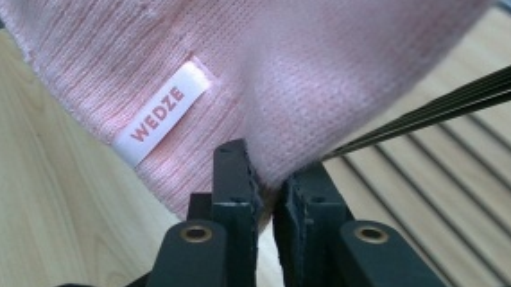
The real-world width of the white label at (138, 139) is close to 1.2 cm.
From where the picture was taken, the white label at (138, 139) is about 14.3 cm away.
